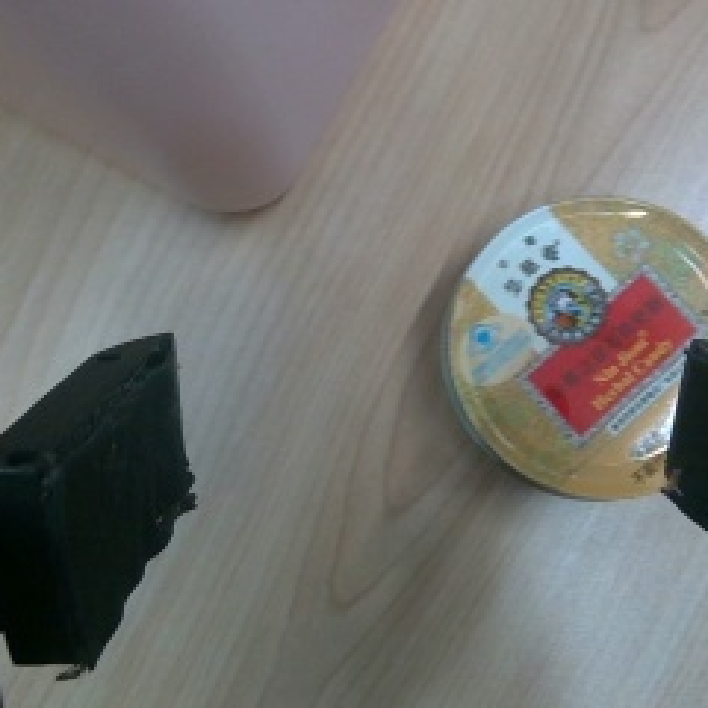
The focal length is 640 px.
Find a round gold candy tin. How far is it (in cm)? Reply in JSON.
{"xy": [600, 284], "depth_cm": 14.7}
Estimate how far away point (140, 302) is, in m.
0.180
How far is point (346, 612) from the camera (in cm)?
16.6
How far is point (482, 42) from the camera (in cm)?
17.8
